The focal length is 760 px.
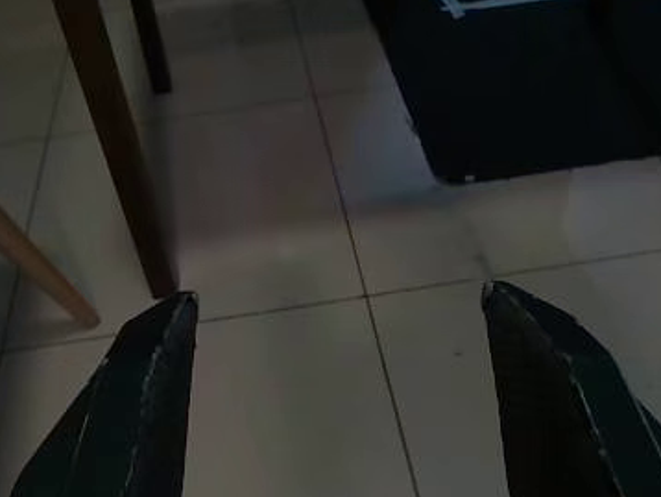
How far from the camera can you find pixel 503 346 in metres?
0.118

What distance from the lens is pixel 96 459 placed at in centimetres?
7.3

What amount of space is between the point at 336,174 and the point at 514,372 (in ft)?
3.731

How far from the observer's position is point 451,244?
110.9cm

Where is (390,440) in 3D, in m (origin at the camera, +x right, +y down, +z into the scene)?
(0.069, 0.224, 0.898)

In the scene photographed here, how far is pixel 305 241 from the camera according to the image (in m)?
1.132

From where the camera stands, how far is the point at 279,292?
3.492 ft

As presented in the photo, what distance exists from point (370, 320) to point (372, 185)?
27.0cm

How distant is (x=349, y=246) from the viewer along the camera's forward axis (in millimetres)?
1117

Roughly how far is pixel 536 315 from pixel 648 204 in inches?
44.93

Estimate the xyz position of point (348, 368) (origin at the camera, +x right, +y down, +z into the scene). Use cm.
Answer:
(2.1, 15.1, 96.9)

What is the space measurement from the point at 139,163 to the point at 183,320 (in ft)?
2.793

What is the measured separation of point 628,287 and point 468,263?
21.2 cm

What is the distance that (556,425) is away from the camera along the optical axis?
0.087 m

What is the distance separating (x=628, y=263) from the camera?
3.502ft

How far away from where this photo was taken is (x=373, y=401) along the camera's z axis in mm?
936

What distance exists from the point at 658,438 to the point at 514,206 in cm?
111.2

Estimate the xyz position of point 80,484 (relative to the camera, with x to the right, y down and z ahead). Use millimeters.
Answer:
(-24, 22, 70)
